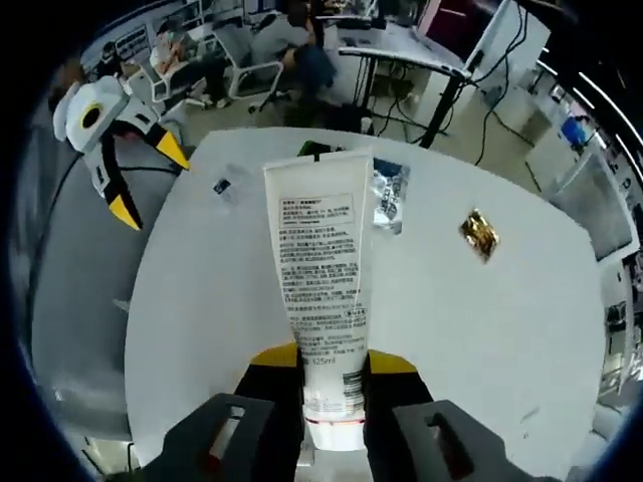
how far away is point (376, 195) from the camera in this shot
I need it in m. Answer in a sentence.
It's roughly 0.250 metres from the lens.
Please give distance of point (254, 280) from point (376, 195). I need it in m. Tell me briefly.
Best guess: 0.170 metres.
How far is point (427, 316) from me, looking through this camera? I need it in m. Tell me briefly.
Around 0.202 metres.
